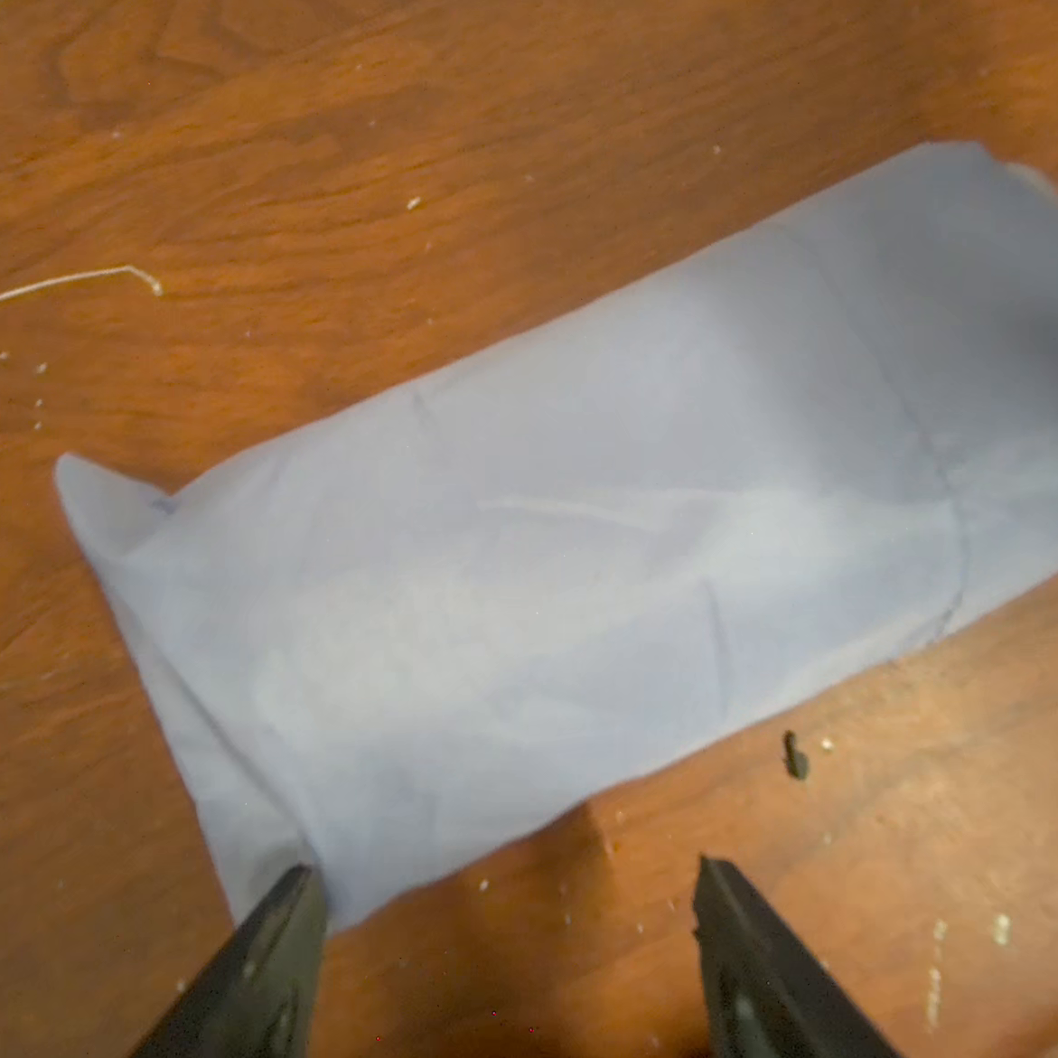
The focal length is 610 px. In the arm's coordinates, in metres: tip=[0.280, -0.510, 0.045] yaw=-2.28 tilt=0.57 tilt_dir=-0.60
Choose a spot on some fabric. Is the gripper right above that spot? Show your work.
Fabric: at (477, 597)
Going straight down, the gripper lands at: (523, 835)
Offset right in the image: about -0.008 m
Offset up in the image: about 0.041 m
Image right, in the arm's axes = (cos(yaw), sin(yaw)) = (cos(-2.28), sin(-2.28)) = (-0.651, -0.759)
Image up, in the arm's axes = (-sin(yaw), cos(yaw)) = (0.759, -0.651)
Move = offset right * image right + offset up * image up = -0.008 * (-0.651, -0.759) + 0.041 * (0.759, -0.651) = (0.036, -0.021) m
Target = tip + move = (0.280, -0.510) + (0.036, -0.021) = (0.316, -0.531) m
Length of the move = sqrt(0.036^2 + (-0.021)^2) = 0.042 m
Lined up (within 0.02 m)? 0.042 >= 0.02, so no
